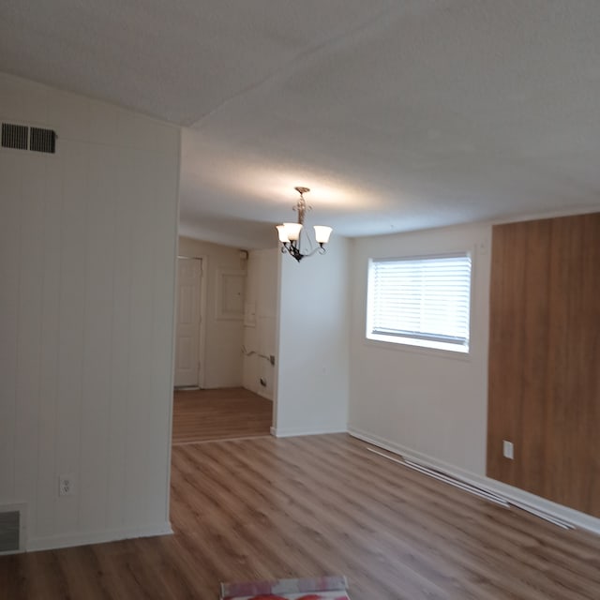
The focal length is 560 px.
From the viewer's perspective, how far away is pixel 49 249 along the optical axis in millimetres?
3123

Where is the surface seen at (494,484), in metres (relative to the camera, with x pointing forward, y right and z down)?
(4.48, 1.56, 1.48)

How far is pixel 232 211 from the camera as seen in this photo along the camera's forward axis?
562cm

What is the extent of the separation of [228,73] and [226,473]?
130 inches

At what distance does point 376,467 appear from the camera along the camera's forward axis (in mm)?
5008

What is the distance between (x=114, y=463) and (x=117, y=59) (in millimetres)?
2193

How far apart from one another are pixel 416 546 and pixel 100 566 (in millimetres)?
1823

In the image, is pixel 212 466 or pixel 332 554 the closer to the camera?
pixel 332 554

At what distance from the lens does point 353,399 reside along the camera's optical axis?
627 cm

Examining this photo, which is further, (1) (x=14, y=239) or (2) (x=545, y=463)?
(2) (x=545, y=463)

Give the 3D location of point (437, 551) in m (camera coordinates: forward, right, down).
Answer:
(3.33, 0.82, 1.50)

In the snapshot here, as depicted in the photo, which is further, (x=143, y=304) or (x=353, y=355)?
(x=353, y=355)

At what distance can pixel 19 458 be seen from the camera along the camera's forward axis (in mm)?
3049

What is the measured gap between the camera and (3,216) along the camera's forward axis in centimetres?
302

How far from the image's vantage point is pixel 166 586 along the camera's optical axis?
279 cm

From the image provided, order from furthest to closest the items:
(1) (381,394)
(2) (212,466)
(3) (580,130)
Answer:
(1) (381,394) → (2) (212,466) → (3) (580,130)

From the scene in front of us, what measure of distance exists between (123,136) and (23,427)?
5.74 ft

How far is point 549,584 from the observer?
298 centimetres

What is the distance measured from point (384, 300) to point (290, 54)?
3951mm

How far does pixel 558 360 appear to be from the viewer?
4.02 metres

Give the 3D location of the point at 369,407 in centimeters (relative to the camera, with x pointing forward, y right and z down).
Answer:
(600, 75, 115)

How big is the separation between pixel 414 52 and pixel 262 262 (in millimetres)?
6674

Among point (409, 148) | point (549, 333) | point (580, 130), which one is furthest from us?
point (549, 333)
